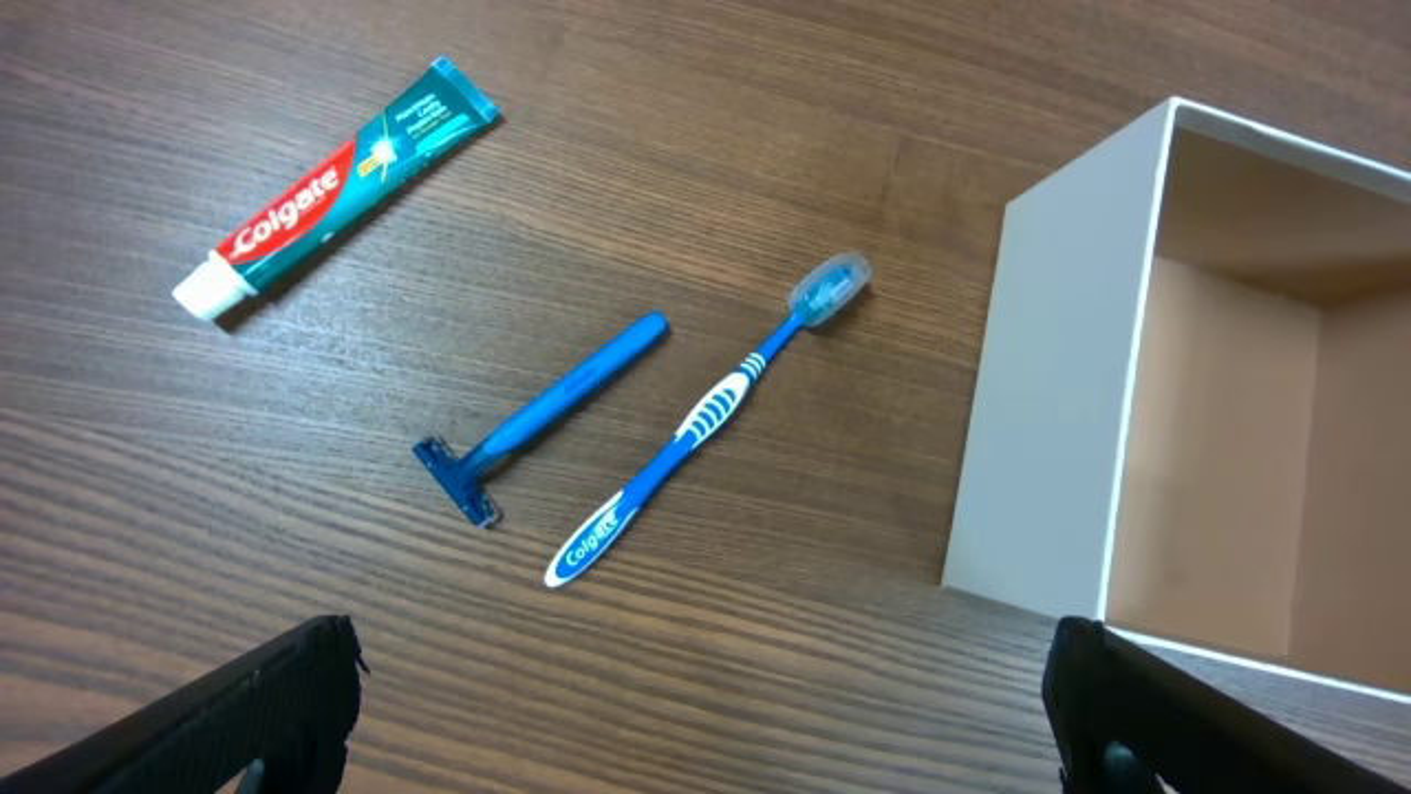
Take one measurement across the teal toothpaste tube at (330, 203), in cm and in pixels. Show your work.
Physical size ≈ 14.1 cm
Opposite edges: (199, 316), (471, 84)
Size in the image = √((471 − 199)² + (316 − 84)²) = 358 px
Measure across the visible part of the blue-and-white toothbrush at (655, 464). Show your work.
Physical size ≈ 18.6 cm
Opposite edges: (545, 577), (859, 255)
Size in the image = √((859 − 545)² + (577 − 255)²) = 450 px
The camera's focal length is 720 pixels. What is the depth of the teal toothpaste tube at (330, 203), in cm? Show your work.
Depth = focal length × physical size / size in the image = 720 × 14.1 / 358 = 28.4 cm
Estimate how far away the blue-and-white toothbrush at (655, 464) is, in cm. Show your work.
Depth = focal length × physical size / size in the image = 720 × 18.6 / 450 = 29.8 cm
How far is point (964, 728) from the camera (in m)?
0.311
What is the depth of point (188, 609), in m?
0.267
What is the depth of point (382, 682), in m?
0.276
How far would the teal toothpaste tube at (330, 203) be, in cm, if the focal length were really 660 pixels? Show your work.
Depth = focal length × physical size / size in the image = 660 × 14.1 / 358 = 26.0 cm
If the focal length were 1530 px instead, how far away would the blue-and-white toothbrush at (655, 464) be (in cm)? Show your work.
Depth = focal length × physical size / size in the image = 1530 × 18.6 / 450 = 63.2 cm
